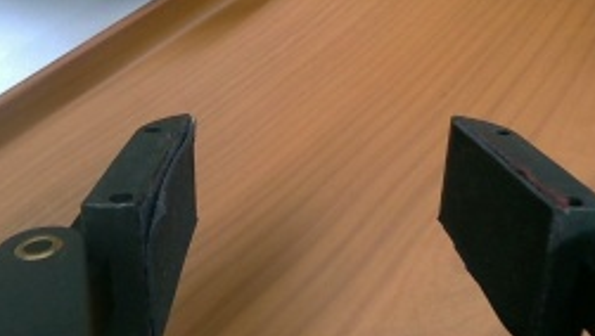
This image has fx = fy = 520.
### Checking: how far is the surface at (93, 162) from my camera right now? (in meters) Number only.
0.185

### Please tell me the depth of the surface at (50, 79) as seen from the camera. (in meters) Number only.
0.180

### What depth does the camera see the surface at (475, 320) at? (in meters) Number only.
0.208

